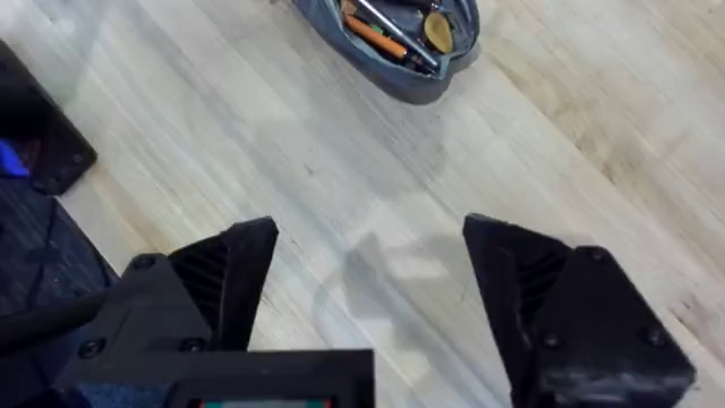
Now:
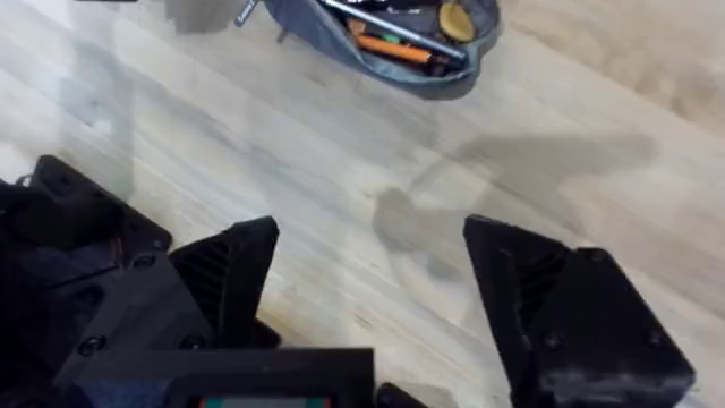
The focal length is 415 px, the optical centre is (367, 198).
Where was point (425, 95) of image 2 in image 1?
[391, 93]
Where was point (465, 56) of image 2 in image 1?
[437, 64]
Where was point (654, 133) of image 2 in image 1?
[583, 188]
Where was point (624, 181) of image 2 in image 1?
[548, 225]
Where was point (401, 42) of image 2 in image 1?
[384, 33]
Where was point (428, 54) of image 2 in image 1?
[405, 51]
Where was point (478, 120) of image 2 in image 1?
[434, 131]
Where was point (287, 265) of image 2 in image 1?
[207, 219]
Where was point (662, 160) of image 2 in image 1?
[584, 214]
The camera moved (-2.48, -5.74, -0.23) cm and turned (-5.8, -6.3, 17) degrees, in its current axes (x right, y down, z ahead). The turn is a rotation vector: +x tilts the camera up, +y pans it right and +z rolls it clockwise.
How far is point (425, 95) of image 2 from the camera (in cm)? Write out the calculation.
Same point in image 1: (391, 93)
Lens distortion: small
With the camera's turn undone = (391, 93) rotated by (5.8, 6.3, -17) degrees = (399, 37)
Disparity in y = 37 - 95 = -58 px
Pixels from centre = 37 - 198 = -161 px
Depth = (focal length * move down - pixels from centre * move ahead) / disparity = (415 * (-5.74) - (-161) * (-0.23)) / (-58) = (-2382.1 - 37.03) / (-58) = -2419.13 / (-58) = 41.7 cm
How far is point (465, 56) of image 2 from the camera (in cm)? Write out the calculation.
Same point in image 1: (437, 64)
Lens distortion: small
With the camera's turn undone = (437, 64) rotated by (5.8, 6.3, -17) degrees = (436, -10)
Disparity in y = -10 - 56 = -66 px
Pixels from centre = -10 - 198 = -208 px
Depth = (focal length * move down - pixels from centre * move ahead) / disparity = (415 * (-5.74) - (-208) * (-0.23)) / (-66) = (-2382.1 - 47.84) / (-66) = -2429.94 / (-66) = 36.8 cm
